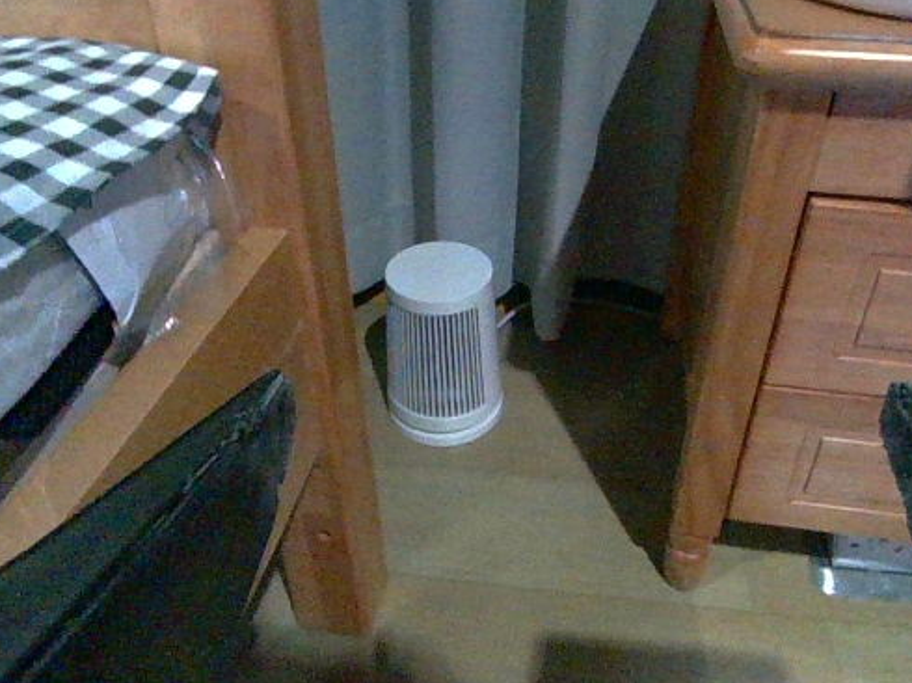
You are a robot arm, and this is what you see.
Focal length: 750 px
How much do the fingers need to go left or right to get in line with the black-and-white checked cover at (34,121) in mm? No need to be exact. left: 193
